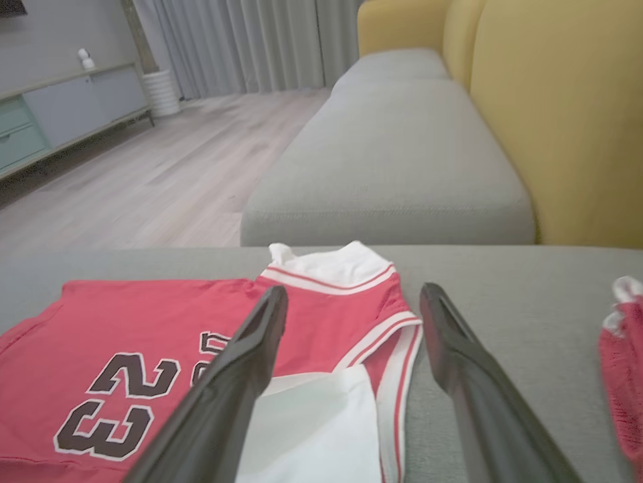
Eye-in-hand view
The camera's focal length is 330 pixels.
Depth-wise, the point at (338, 72) or the point at (146, 196): which comes first? Answer: The point at (146, 196).
As seen in the photo, which lies farther from the camera: the point at (489, 374) or the point at (397, 357)? Answer: The point at (397, 357).
which is nearer, the point at (398, 159) or the point at (313, 382) Answer: The point at (313, 382).
What depth does the camera see the point at (368, 121) at? Answer: 36.5 inches.
Distance of the point at (397, 357) relative to the point at (338, 72)? Answer: 146.9 inches.
